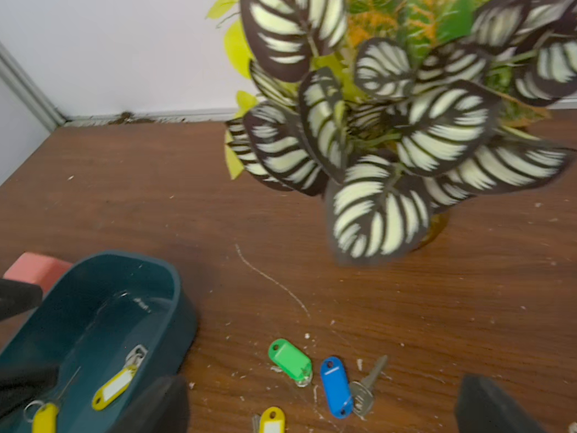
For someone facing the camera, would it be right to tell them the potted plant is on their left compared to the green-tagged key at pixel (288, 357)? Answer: yes
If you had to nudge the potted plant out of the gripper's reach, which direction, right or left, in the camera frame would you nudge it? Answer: right
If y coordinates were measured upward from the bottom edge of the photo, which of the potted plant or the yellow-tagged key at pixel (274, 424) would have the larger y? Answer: the potted plant
